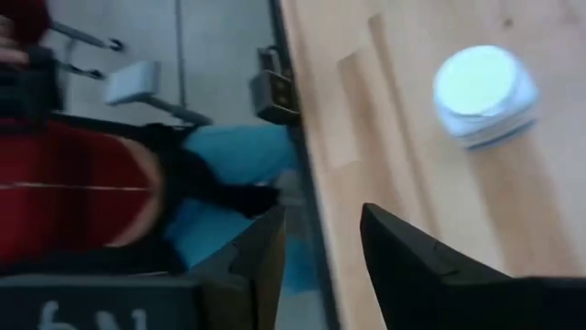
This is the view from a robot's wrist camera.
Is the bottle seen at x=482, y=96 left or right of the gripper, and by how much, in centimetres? 9 centimetres to the right, approximately.
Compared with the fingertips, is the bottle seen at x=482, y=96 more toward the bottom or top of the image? The bottle seen at x=482, y=96 is closer to the top edge than the fingertips.
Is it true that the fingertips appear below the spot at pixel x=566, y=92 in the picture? Yes.
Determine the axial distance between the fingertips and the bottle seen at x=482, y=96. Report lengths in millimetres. Close to 62 millimetres.
